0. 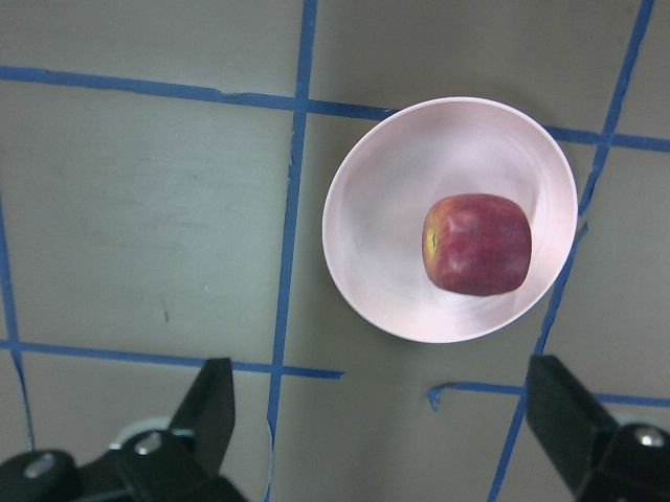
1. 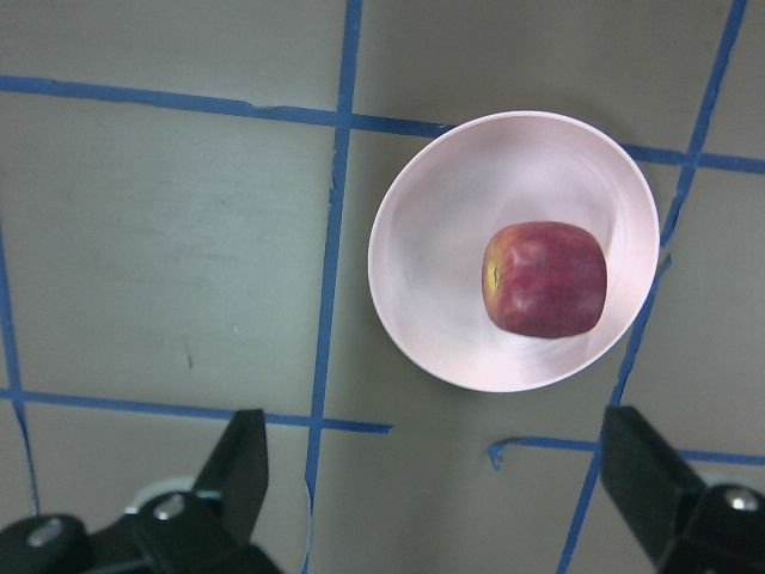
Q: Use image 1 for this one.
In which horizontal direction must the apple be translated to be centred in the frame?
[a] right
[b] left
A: b
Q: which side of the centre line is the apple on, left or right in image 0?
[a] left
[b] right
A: b
